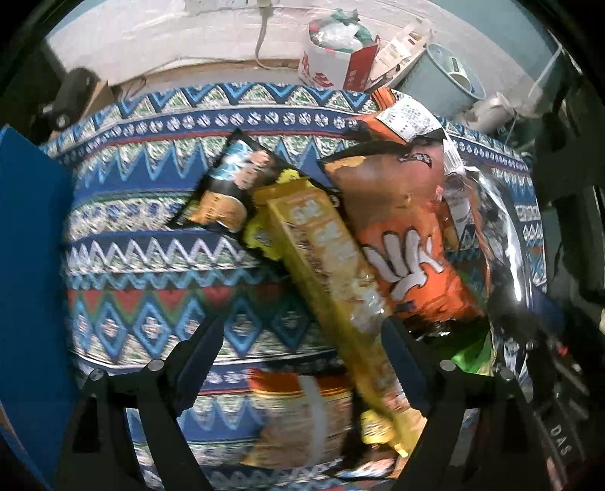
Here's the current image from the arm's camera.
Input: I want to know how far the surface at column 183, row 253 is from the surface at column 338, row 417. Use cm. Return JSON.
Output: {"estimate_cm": 16.4}
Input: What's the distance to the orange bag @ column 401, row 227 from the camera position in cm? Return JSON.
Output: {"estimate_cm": 14.3}
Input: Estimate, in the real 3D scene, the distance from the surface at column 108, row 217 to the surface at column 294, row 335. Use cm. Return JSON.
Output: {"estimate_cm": 17.8}
